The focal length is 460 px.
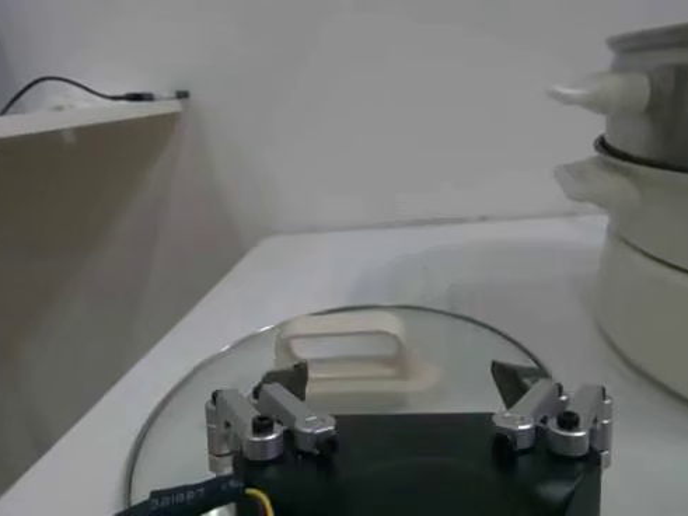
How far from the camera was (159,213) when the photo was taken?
0.74 m

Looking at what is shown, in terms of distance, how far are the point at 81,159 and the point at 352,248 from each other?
0.45 m

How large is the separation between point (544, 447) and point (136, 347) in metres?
0.81

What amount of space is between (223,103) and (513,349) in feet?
1.73

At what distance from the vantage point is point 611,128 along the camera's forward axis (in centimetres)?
30.1

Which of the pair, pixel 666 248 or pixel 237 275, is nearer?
pixel 666 248

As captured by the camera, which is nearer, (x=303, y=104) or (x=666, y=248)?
(x=666, y=248)

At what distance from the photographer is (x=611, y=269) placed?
1.048 feet

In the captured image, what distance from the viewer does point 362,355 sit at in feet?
0.97

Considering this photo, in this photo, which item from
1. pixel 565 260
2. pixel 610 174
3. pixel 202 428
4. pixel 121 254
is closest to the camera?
pixel 610 174

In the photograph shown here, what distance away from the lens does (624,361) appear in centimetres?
32.1

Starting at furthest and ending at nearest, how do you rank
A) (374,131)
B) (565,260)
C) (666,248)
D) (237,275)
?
(374,131) > (237,275) > (565,260) > (666,248)

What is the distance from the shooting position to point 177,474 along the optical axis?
28.3 cm

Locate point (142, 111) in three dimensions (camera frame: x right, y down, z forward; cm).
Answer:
(-25.2, -18.4, 59.6)

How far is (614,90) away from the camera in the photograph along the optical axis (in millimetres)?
258

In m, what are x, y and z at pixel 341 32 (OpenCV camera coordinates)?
(-0.003, -0.296, 0.609)

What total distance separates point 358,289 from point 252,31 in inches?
15.29

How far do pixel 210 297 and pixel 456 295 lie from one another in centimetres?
26.8

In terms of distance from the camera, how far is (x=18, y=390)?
90.3 centimetres

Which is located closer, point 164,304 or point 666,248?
point 666,248

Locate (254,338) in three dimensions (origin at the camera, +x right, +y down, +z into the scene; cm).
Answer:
(-8.0, 7.3, 42.1)

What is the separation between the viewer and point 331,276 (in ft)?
1.76

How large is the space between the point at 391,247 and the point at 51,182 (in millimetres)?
547
